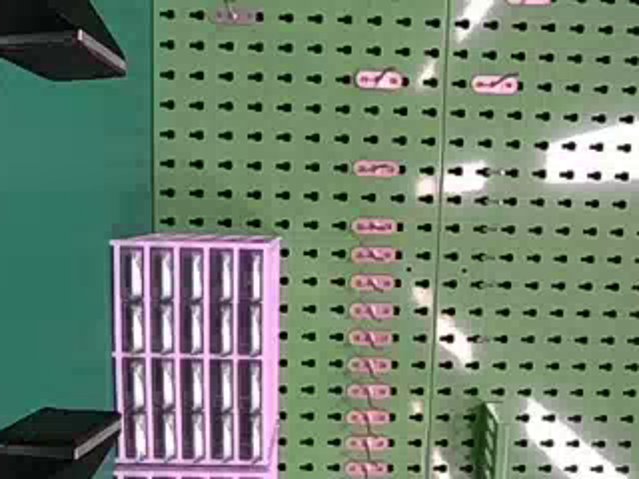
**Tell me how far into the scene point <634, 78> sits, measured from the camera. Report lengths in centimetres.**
The camera is 72.6 cm from point <634, 78>.

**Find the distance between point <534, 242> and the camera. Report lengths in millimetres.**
753 mm from the camera.

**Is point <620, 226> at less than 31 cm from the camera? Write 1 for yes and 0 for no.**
0

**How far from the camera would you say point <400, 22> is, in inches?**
Depth: 29.4 in.

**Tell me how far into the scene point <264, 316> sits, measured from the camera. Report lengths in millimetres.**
Approximately 617 mm.

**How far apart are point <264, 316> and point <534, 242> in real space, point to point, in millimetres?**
~491 mm

